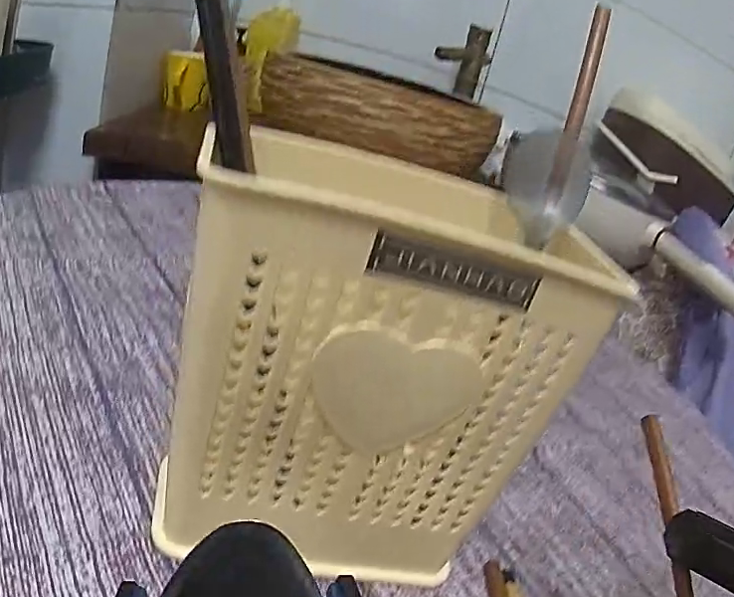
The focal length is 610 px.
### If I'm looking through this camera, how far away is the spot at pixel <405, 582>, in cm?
24.1 centimetres

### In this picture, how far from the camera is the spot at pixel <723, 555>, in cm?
16.6 centimetres

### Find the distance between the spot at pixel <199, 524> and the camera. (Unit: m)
0.211 metres

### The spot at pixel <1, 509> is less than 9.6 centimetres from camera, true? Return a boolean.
False

